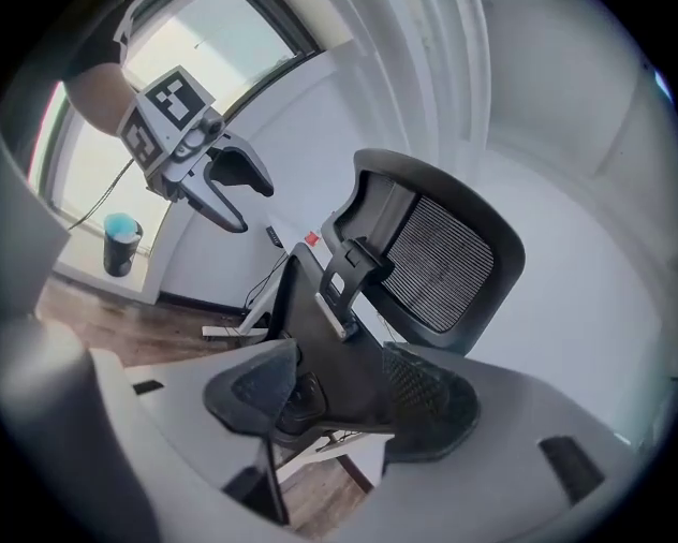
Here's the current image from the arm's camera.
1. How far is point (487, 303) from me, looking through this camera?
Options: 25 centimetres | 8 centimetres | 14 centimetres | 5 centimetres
14 centimetres
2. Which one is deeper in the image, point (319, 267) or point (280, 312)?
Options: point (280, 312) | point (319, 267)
point (280, 312)
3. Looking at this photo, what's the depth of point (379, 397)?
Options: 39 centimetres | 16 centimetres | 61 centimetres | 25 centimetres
25 centimetres
